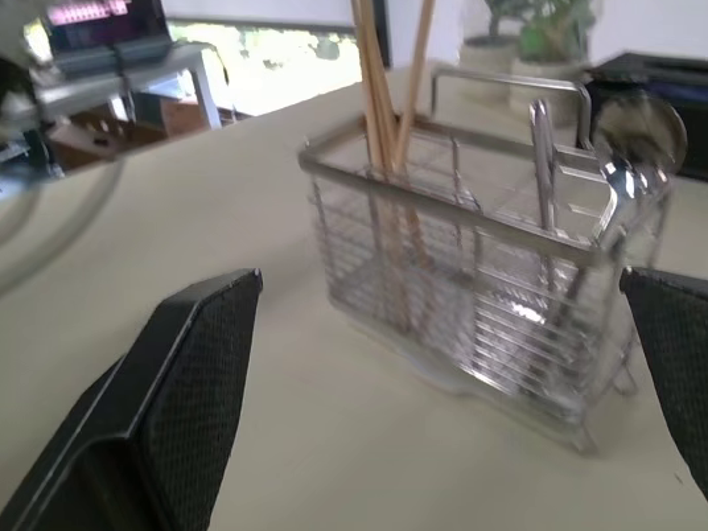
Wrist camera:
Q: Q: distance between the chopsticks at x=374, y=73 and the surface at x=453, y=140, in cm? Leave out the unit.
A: 7.7
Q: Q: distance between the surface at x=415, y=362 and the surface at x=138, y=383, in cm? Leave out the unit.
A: 30.2
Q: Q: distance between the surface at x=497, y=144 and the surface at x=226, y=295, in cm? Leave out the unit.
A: 25.3
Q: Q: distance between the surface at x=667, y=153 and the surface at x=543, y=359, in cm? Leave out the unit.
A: 12.3
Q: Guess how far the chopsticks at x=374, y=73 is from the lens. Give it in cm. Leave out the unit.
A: 34.8
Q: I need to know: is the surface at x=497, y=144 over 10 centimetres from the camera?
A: Yes
